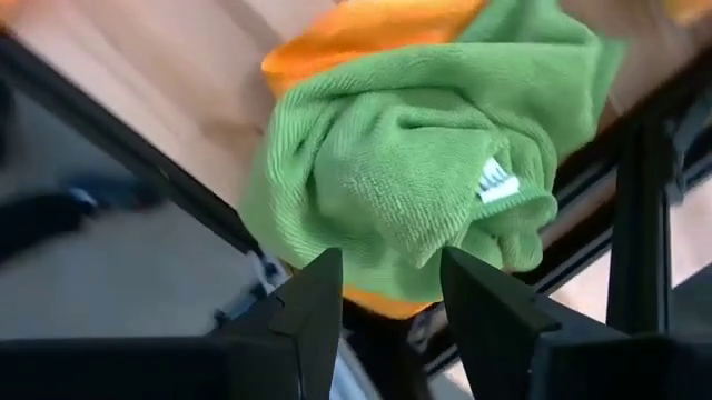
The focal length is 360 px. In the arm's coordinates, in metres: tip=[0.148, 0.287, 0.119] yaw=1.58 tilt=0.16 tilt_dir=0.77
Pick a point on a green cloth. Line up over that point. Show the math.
Green cloth: pixel (389, 129)
Going straight down, the gripper lands at: (373, 186)
Gap right in the picture ≈ 0.008 m
Gap up in the picture ≈ 0.021 m
Picture right, in the arm's axes = (cos(yaw), sin(yaw)) = (cos(1.58), sin(1.58)) = (-0.009, 1.000)
Picture up, in the arm's axes = (-sin(yaw), cos(yaw)) = (-1.000, -0.009)
Move = gap right × picture right + gap up × picture up = 0.008 × (-0.009, 1.000) + 0.021 × (-1.000, -0.009) = (-0.021, 0.008) m
Goal = tip + move = (0.148, 0.287) + (-0.021, 0.008) = (0.127, 0.295) m
Distance to move = √((-0.021)² + 0.008²) = 0.022 m
Lined up to begin with (within 0.02 m)? 0.022 ≥ 0.02, so no
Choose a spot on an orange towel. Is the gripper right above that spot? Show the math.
Orange towel: pixel (367, 27)
Going straight down, the gripper lands at: (373, 186)
Gap right in the picture ≈ 0.004 m
Gap up in the picture ≈ 0.062 m
Picture right, in the arm's axes = (cos(yaw), sin(yaw)) = (cos(1.58), sin(1.58)) = (-0.009, 1.000)
Picture up, in the arm's axes = (-sin(yaw), cos(yaw)) = (-1.000, -0.009)
Move = gap right × picture right + gap up × picture up = 0.004 × (-0.009, 1.000) + 0.062 × (-1.000, -0.009) = (-0.062, 0.003) m
Goal = tip + move = (0.148, 0.287) + (-0.062, 0.003) = (0.086, 0.290) m
Distance to move = √((-0.062)² + 0.003²) = 0.062 m
Lined up (within 0.02 m)? 0.062 ≥ 0.02, so no
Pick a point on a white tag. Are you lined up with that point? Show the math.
White tag: pixel (497, 182)
Going straight down, the gripper lands at: (373, 186)
Gap right in the picture ≈ 0.061 m
Gap up in the picture ≈ -0.005 m
Picture right, in the arm's axes = (cos(yaw), sin(yaw)) = (cos(1.58), sin(1.58)) = (-0.009, 1.000)
Picture up, in the arm's axes = (-sin(yaw), cos(yaw)) = (-1.000, -0.009)
Move = gap right × picture right + gap up × picture up = 0.061 × (-0.009, 1.000) + (-0.005) × (-1.000, -0.009) = (0.004, 0.061) m
Goal = tip + move = (0.148, 0.287) + (0.004, 0.061) = (0.152, 0.348) m
Distance to move = √(0.004² + 0.061²) = 0.061 m
Lined up (within 0.02 m)? 0.061 ≥ 0.02, so no
